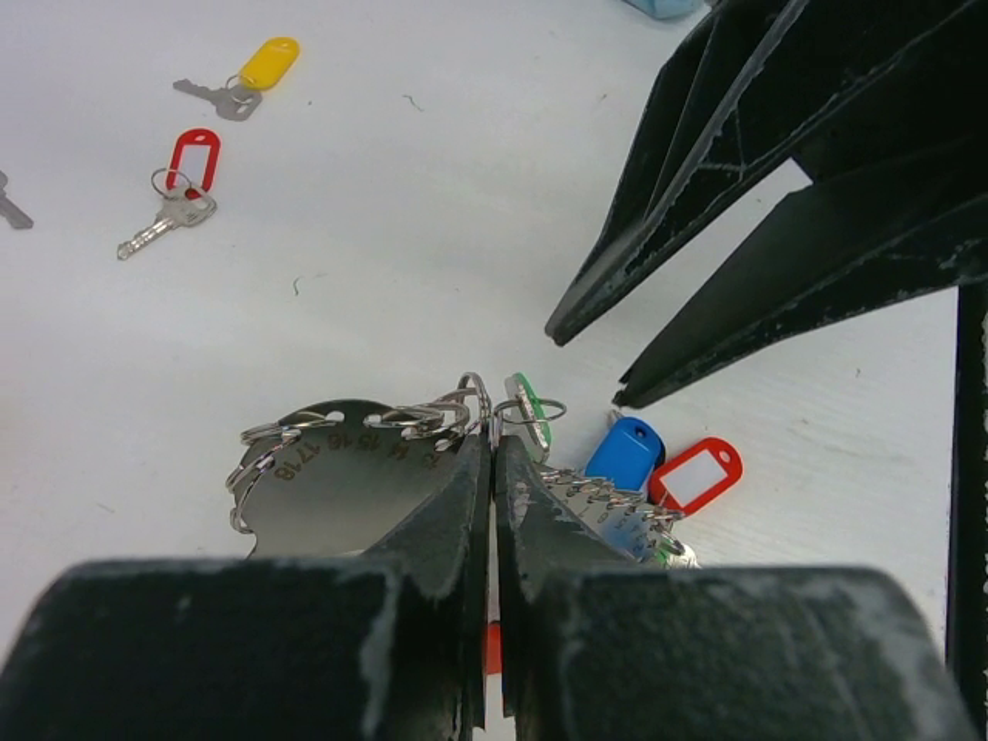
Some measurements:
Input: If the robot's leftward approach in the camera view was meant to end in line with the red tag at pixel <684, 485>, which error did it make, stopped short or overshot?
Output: Overshot
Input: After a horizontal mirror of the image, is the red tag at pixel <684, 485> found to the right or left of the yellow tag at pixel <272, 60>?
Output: Left
